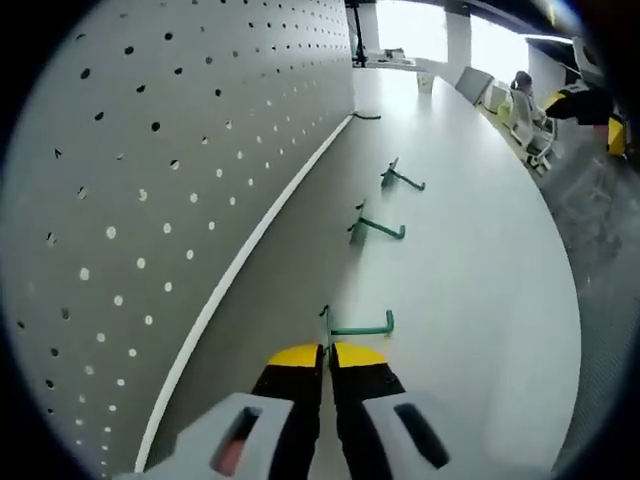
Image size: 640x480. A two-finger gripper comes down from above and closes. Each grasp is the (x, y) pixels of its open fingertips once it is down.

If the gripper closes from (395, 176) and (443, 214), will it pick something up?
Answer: No

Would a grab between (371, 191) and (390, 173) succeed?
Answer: No

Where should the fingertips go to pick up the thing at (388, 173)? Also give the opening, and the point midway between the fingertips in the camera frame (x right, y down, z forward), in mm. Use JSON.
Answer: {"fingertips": [[381, 171], [418, 180]], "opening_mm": 43, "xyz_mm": [84, -76, 215]}

